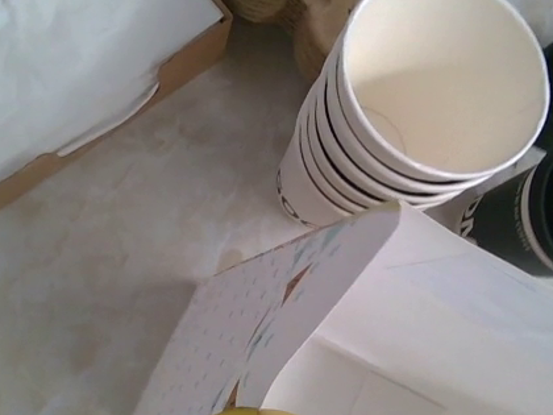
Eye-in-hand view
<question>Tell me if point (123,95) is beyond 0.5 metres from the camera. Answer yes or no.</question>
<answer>no</answer>
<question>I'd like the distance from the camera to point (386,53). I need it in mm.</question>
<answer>~255 millimetres</answer>
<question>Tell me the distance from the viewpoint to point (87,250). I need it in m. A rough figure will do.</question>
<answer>~0.35 metres</answer>
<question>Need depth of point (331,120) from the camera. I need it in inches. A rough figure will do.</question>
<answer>~9 inches</answer>
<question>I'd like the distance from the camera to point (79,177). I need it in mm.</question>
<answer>~358 millimetres</answer>
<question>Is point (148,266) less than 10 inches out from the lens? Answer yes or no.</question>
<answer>no</answer>
